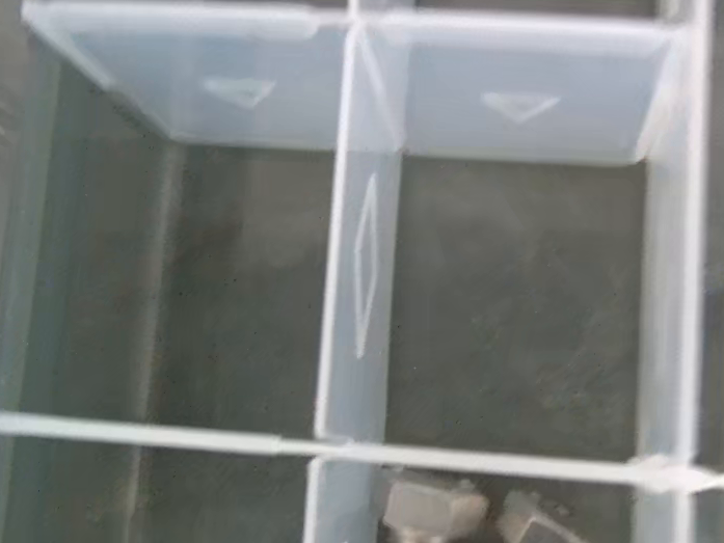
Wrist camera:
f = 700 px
Question: At what distance from the camera does the point at (636, 172) appear?
a: 17.0 cm b: 10.5 cm c: 27.7 cm d: 6.4 cm
Answer: a

Question: As seen in the photo, which lies farther from the camera: the point at (132, 21) or the point at (465, 357)?
a: the point at (465, 357) b: the point at (132, 21)
Answer: a

Question: the depth at the point at (294, 163)?
a: 11.2 cm b: 19.0 cm c: 6.6 cm
Answer: b

Question: Find the real distance, not the image one, between the point at (636, 172) and the point at (294, 163).
a: 15.7 cm b: 8.7 cm
Answer: b

Question: Give the depth of the point at (8, 107) relative to the camera.
a: 21.3 cm b: 37.3 cm
Answer: a

